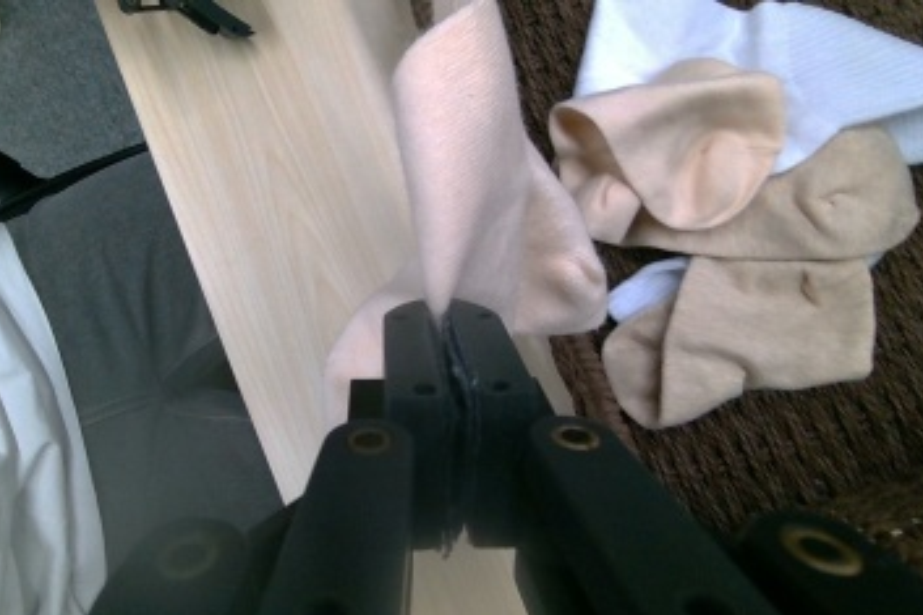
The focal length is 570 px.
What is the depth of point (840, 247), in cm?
25.5
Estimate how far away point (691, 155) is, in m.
0.268
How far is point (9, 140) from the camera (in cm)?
114.8
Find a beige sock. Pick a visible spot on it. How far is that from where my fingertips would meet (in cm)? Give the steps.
Where the fingertips would meet: pixel (431, 346), depth: about 11.2 cm
Beige sock: pixel (670, 142), depth: about 25.9 cm
Ahead = object depth - fingertip depth = 25.9 - 11.2 = 14.7 cm
Right of the fingertips: about 12.2 cm
Down from the fingertips: about -8.5 cm
Total distance = sqrt(ahead^2 + right^2 + down^2) = sqrt(14.7^2 + 12.2^2 + (-8.5)^2) = 20.9 cm
